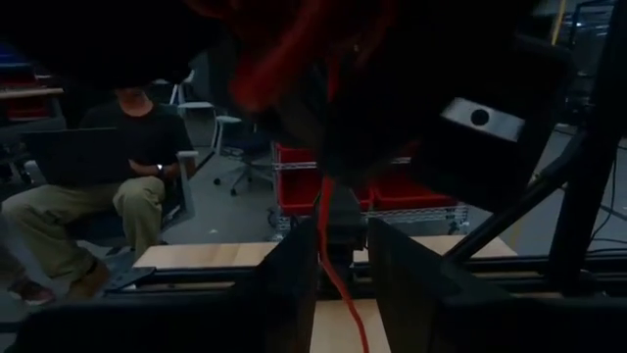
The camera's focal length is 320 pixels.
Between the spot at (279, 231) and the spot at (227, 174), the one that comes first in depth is the spot at (279, 231).
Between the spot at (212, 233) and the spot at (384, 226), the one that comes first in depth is the spot at (384, 226).
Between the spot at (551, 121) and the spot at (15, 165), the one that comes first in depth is the spot at (551, 121).
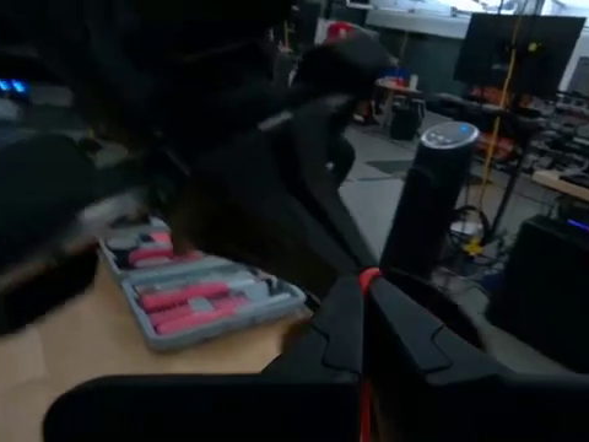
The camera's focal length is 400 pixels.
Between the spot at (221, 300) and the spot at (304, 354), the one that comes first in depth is the spot at (304, 354).
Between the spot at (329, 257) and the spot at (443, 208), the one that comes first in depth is the spot at (329, 257).
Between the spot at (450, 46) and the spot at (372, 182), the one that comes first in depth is the spot at (372, 182).
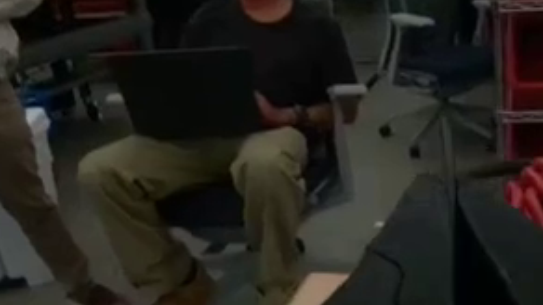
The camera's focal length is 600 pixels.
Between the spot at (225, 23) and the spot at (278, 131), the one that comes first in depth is the spot at (278, 131).
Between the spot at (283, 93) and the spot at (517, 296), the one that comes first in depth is the spot at (517, 296).
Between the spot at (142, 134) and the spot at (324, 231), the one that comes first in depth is the spot at (142, 134).
